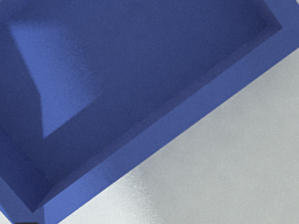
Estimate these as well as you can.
Seen from the camera, point <184, 129> lies at a depth of 5.0 inches.
The distance separating the tray seen at <95, 67> and point <73, 10> is roughly 0.7 inches.
Looking through the camera, point <268, 189> is about 6.0 inches away.
